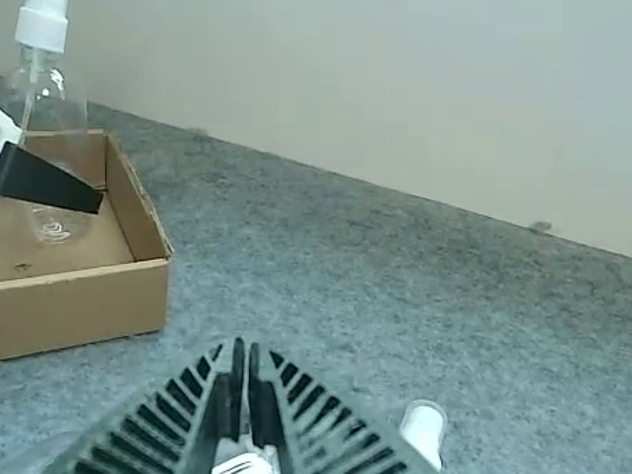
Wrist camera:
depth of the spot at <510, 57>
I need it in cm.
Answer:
39.9 centimeters
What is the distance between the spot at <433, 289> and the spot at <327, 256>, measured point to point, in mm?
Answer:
65 millimeters
